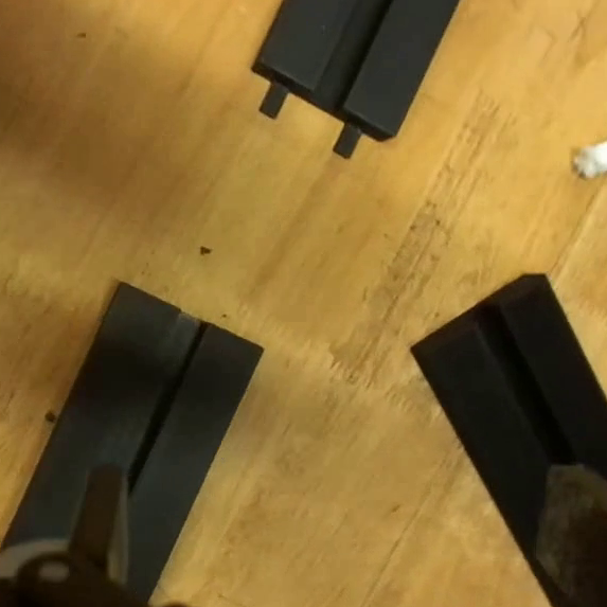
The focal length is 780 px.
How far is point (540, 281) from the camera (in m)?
0.335
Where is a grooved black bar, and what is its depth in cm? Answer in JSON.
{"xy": [505, 367], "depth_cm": 33.9}
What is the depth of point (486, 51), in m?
0.332
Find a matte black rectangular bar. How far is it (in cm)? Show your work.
Pixel: (222, 363)
Edge pixels: (150, 449), (206, 475)
Size in the image = sqrt((206 - 150)^2 + (475 - 449)^2) = 62 px
Physical size ≈ 2.5 cm
Distance = focal length * physical size / size in the image = 780 * 2.5 / 62 = 31.5 cm
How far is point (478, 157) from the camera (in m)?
0.337
